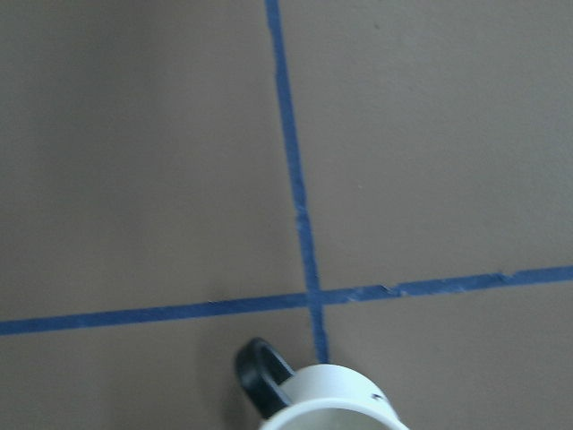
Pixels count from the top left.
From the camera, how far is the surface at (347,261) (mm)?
It's roughly 290 mm from the lens.

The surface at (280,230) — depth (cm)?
About 29.5 cm.

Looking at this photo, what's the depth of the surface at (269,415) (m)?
The surface at (269,415) sits about 0.226 m away.

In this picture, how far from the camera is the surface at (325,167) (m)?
Maybe 0.297 m.

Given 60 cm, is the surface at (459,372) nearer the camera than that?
yes

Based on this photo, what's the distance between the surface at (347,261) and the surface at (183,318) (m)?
0.123 m

